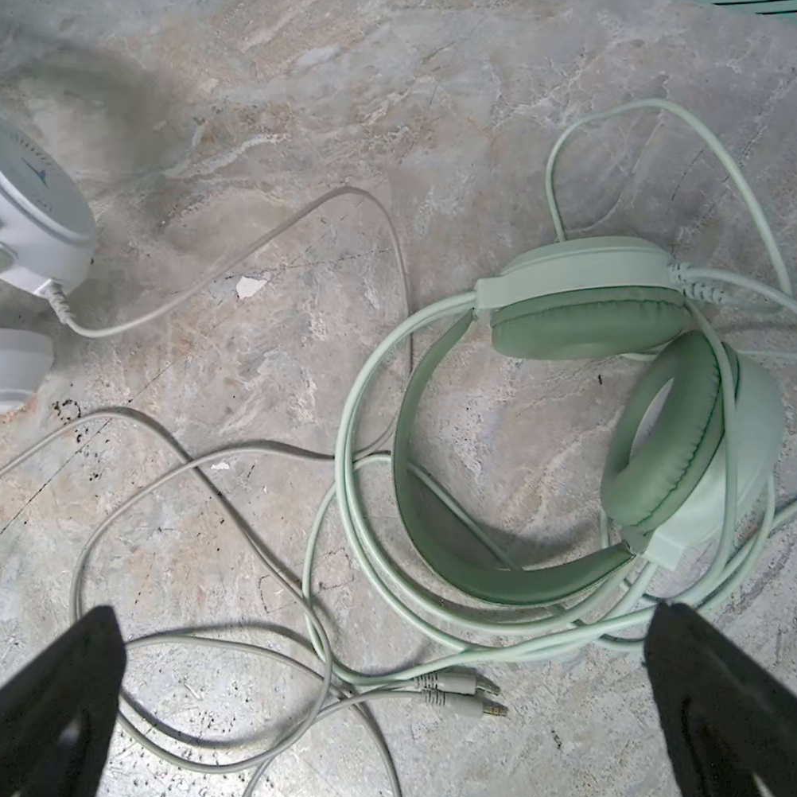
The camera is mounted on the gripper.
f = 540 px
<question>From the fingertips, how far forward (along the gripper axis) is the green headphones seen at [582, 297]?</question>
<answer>17.6cm</answer>
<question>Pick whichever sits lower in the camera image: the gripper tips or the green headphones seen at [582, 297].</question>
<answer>the gripper tips</answer>
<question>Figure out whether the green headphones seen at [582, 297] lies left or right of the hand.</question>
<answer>right</answer>
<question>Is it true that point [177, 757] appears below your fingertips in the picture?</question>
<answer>yes</answer>
